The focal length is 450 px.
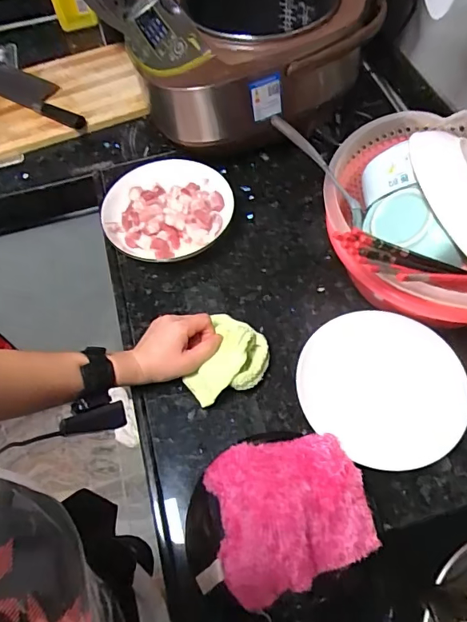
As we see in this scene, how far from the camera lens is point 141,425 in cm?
54.2

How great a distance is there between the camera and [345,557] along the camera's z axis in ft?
1.280

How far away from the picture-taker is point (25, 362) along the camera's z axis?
44.7cm

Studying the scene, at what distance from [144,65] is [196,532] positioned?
58.0 cm

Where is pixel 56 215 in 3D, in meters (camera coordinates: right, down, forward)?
(-0.301, -0.162, 0.763)

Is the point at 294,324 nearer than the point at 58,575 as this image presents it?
No

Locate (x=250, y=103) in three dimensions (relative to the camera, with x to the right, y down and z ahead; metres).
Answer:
(0.024, -0.292, 0.633)

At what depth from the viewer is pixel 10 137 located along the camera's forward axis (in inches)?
30.52

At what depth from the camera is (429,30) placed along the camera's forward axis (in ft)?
2.282

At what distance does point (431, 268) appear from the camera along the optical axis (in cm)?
45.8

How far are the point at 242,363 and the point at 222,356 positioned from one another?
0.028 m

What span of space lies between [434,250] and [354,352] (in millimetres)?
142

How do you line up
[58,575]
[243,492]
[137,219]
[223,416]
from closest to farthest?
1. [58,575]
2. [243,492]
3. [223,416]
4. [137,219]

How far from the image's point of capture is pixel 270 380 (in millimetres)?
557

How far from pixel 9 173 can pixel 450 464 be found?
2.558 ft

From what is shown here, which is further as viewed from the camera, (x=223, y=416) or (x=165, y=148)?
(x=165, y=148)

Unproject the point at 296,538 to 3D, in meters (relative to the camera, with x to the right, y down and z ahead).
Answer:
(0.052, 0.187, 0.370)

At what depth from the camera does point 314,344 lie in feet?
1.694

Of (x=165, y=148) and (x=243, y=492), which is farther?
(x=165, y=148)

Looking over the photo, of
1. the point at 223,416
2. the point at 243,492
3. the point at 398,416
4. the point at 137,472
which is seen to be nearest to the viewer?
the point at 243,492

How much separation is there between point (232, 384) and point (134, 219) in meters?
0.297

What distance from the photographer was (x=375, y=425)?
1.551ft

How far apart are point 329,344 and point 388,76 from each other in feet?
1.838
